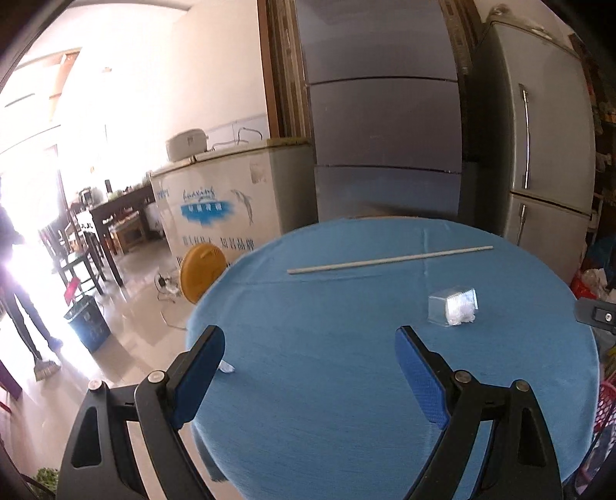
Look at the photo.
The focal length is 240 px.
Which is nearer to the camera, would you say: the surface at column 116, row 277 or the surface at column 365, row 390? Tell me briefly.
I'd say the surface at column 365, row 390.

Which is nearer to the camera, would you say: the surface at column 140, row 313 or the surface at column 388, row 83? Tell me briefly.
I'd say the surface at column 388, row 83.

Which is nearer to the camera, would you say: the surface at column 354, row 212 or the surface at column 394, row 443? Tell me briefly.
I'd say the surface at column 394, row 443.

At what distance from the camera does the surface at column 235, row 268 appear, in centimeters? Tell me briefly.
Around 56 centimetres.

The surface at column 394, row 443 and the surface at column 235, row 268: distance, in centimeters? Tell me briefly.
About 49 centimetres apart.

